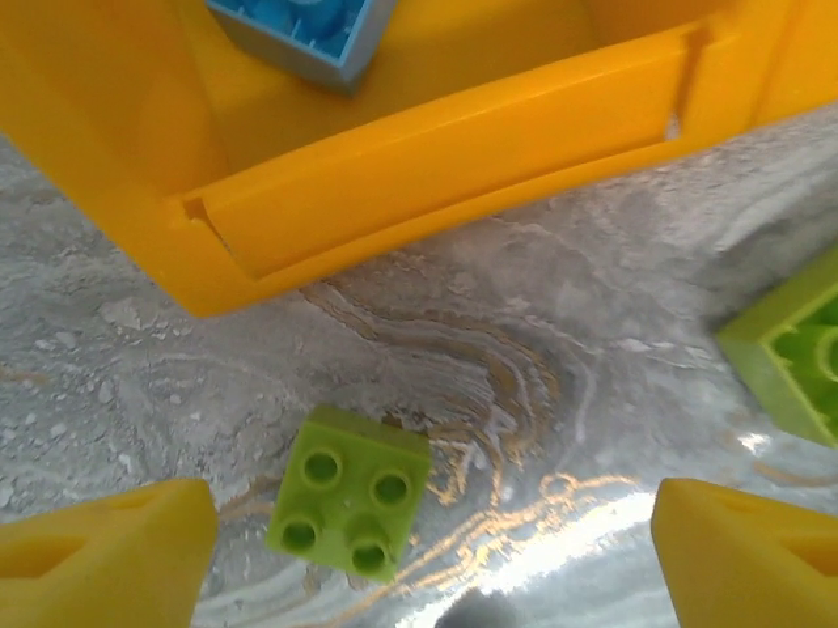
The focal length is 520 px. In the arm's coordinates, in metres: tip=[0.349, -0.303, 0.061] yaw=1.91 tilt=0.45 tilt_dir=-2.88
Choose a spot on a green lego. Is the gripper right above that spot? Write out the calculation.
Green lego: at (356, 474)
Spot straight below the gripper: (428, 467)
Gap right in the image: about -0.016 m
Gap up in the image: about -0.002 m
Image right, in the arm's axes = (cos(yaw), sin(yaw)) = (cos(1.91), sin(1.91)) = (-0.333, 0.943)
Image up, in the arm's axes = (-sin(yaw), cos(yaw)) = (-0.943, -0.333)
Move = gap right * image right + gap up * image up = -0.016 * (-0.333, 0.943) + (-0.002) * (-0.943, -0.333) = (0.007, -0.014) m
New position = tip + move = (0.349, -0.303) + (0.007, -0.014) = (0.356, -0.317) m
Distance to move = sqrt(0.007^2 + (-0.014)^2) = 0.016 m
Lined up (within 0.02 m)? 0.016 < 0.02, so yes
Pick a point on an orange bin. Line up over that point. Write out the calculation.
Orange bin: at (245, 182)
Spot straight below the gripper: (428, 467)
Gap right in the image: about -0.033 m
Gap up in the image: about 0.058 m
Image right, in the arm's axes = (cos(yaw), sin(yaw)) = (cos(1.91), sin(1.91)) = (-0.333, 0.943)
Image up, in the arm's axes = (-sin(yaw), cos(yaw)) = (-0.943, -0.333)
Move = gap right * image right + gap up * image up = -0.033 * (-0.333, 0.943) + 0.058 * (-0.943, -0.333) = (-0.044, -0.050) m
New position = tip + move = (0.349, -0.303) + (-0.044, -0.050) = (0.305, -0.353) m
Distance to move = sqrt((-0.044)^2 + (-0.050)^2) = 0.067 m
Lined up already (within 0.02 m)? 0.067 >= 0.02, so no
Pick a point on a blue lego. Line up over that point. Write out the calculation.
Blue lego: at (324, 39)
Spot straight below the gripper: (428, 467)
Gap right in the image: about -0.023 m
Gap up in the image: about 0.094 m
Image right, in the arm's axes = (cos(yaw), sin(yaw)) = (cos(1.91), sin(1.91)) = (-0.333, 0.943)
Image up, in the arm's axes = (-sin(yaw), cos(yaw)) = (-0.943, -0.333)
Move = gap right * image right + gap up * image up = -0.023 * (-0.333, 0.943) + 0.094 * (-0.943, -0.333) = (-0.081, -0.053) m
New position = tip + move = (0.349, -0.303) + (-0.081, -0.053) = (0.268, -0.356) m
Distance to move = sqrt((-0.081)^2 + (-0.053)^2) = 0.097 m
Lined up already (within 0.02 m)? 0.097 >= 0.02, so no
